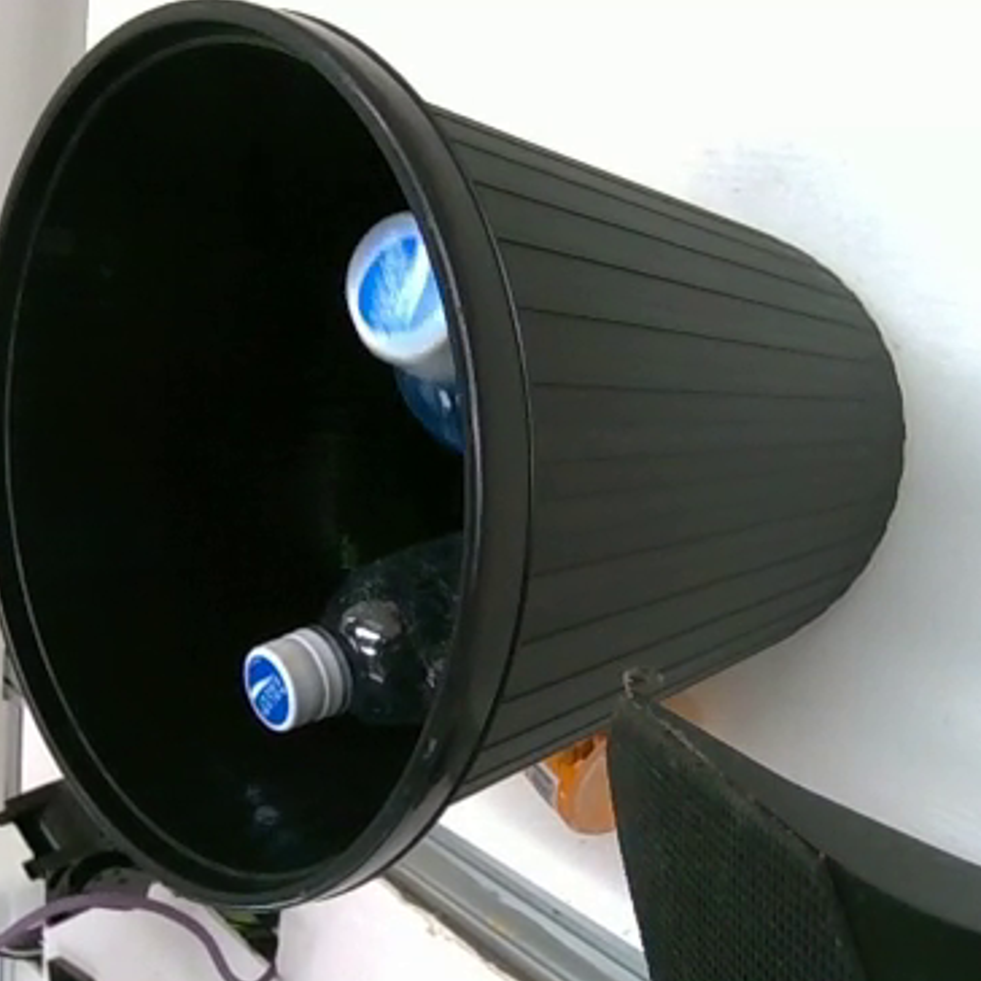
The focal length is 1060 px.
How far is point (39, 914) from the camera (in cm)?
68.1
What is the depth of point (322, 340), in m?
0.418
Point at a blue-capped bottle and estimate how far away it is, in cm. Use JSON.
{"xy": [370, 664], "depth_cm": 34.4}
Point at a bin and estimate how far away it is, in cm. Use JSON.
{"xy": [675, 475], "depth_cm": 26.6}
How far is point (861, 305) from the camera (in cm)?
39.2
